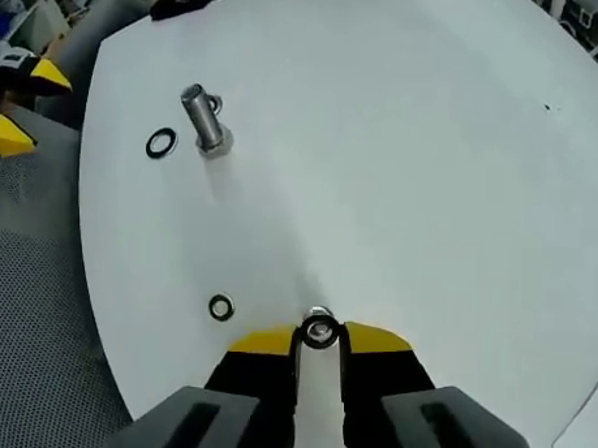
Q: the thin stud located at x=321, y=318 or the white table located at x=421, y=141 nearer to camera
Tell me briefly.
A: Should be the thin stud.
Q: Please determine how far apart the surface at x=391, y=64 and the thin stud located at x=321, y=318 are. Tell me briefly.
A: Looks like 11.0 inches.
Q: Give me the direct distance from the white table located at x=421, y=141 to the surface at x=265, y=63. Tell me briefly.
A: ~7.4 inches
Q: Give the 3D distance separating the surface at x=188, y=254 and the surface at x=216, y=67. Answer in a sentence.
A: It comes to 8.5 inches.
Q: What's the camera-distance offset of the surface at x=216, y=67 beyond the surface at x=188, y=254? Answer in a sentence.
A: The gap is 2.7 inches.
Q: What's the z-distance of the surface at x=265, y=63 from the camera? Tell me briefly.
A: 10.5 inches from the camera.
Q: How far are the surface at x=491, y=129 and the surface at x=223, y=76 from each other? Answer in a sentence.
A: I'd say 11.9 inches.
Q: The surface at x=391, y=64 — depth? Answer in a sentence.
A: I'd say 10.3 inches.
